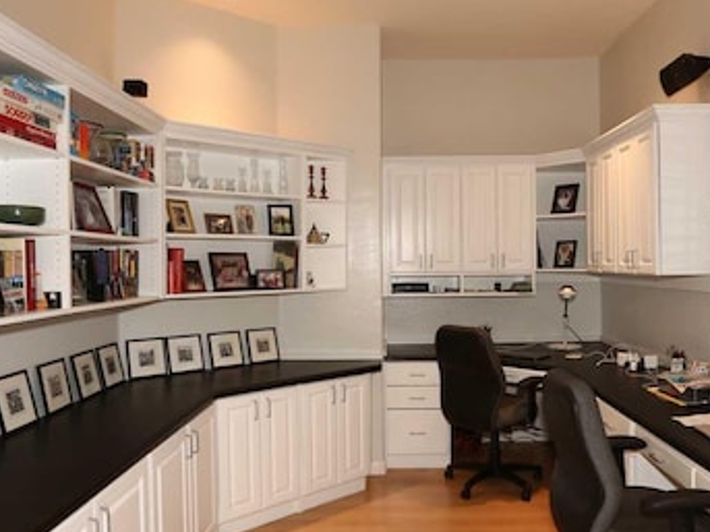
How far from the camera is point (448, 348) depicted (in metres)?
4.39

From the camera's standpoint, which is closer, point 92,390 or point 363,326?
point 92,390

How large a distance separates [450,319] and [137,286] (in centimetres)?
268

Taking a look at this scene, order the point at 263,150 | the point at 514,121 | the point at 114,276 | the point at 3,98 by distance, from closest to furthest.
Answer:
the point at 3,98, the point at 114,276, the point at 263,150, the point at 514,121

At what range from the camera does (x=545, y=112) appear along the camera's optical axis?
556cm

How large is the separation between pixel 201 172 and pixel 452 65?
94.8 inches

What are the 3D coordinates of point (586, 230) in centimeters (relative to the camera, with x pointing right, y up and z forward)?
(171, 26, 494)

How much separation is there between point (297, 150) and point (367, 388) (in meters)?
1.64

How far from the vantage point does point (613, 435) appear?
3007 millimetres

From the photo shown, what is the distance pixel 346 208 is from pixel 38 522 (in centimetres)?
321

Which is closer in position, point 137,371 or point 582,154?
point 137,371

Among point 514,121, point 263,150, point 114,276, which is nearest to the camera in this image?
point 114,276

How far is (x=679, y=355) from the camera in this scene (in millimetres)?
3837

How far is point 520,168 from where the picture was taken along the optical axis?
5.10m

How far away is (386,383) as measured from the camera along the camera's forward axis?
4.82 meters

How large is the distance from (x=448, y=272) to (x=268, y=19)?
7.25 feet

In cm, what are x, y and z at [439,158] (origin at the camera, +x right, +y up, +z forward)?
(64, 81, 511)

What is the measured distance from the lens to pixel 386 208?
5185mm

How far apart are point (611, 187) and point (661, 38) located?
100cm

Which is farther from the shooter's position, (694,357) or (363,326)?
(363,326)

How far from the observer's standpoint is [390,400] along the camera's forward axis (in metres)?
4.82

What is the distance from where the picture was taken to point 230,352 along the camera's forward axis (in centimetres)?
442

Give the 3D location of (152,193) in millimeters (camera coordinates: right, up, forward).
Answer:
(-1092, 392, 3753)
